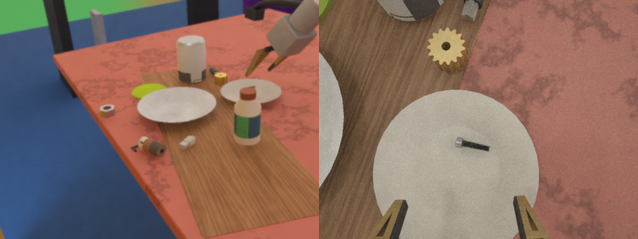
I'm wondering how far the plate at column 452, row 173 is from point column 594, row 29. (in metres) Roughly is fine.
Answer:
About 0.19 m.
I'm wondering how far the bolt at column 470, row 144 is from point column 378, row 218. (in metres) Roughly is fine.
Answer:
About 0.11 m.
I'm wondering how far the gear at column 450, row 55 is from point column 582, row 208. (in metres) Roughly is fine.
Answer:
About 0.17 m.
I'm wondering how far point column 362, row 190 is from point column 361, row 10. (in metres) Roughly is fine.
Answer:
About 0.18 m.
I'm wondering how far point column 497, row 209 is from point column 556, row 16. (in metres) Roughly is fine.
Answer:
About 0.19 m.
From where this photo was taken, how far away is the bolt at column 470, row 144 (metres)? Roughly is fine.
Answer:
About 0.16 m.
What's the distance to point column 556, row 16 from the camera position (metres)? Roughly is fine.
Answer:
About 0.18 m.
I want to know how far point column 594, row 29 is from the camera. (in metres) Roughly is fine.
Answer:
About 0.17 m.
